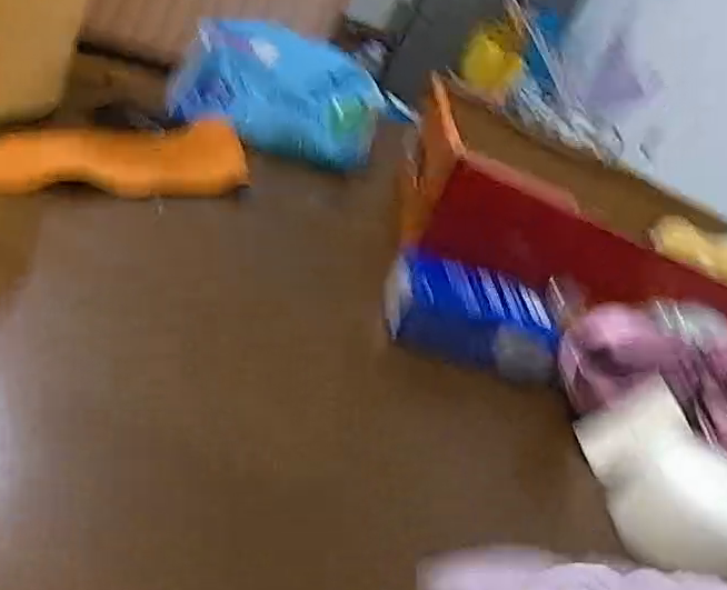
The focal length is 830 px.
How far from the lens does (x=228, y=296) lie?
0.340m

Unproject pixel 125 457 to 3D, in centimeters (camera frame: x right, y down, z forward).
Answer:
(-7.0, 4.3, 23.0)

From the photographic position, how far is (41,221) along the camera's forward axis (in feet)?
1.107

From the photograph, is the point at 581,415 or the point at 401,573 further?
the point at 581,415

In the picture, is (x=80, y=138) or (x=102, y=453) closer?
(x=102, y=453)

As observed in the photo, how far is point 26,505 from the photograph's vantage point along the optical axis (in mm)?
199

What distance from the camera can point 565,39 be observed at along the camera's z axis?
9.888ft

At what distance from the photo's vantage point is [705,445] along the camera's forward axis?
0.315 metres

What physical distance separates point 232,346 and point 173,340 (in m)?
0.023

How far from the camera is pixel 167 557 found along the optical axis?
202 mm

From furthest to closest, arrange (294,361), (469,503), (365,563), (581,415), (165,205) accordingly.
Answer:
(165,205)
(581,415)
(294,361)
(469,503)
(365,563)

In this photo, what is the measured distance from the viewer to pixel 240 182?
1.501ft

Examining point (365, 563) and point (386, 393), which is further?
point (386, 393)

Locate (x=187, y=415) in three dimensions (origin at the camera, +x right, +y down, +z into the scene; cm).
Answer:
(-5.6, 3.6, 25.8)

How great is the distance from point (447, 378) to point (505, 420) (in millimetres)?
31

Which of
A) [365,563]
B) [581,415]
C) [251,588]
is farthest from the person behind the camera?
[581,415]

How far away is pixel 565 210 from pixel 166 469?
24.3 cm

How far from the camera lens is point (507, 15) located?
3041 millimetres

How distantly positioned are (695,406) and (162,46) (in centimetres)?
46.4

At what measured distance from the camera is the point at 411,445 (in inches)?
11.40

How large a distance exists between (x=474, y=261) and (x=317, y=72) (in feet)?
0.637

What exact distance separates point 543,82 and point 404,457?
8.167 ft

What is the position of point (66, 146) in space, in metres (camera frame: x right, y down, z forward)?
(-0.155, -0.081, 0.408)
